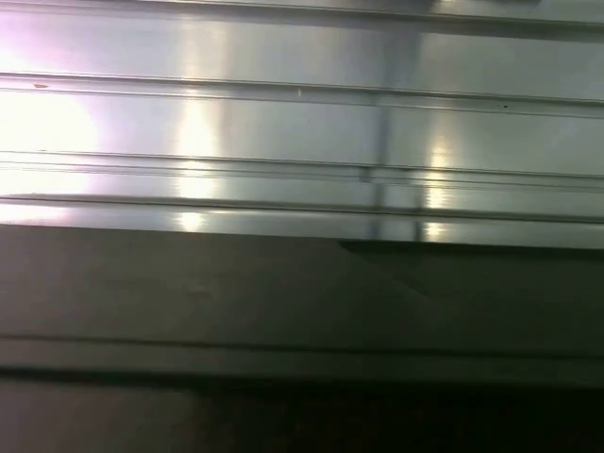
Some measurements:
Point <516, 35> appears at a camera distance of 8.3 in.
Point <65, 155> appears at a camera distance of 8.9 in.
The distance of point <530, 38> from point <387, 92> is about 3.4 in.
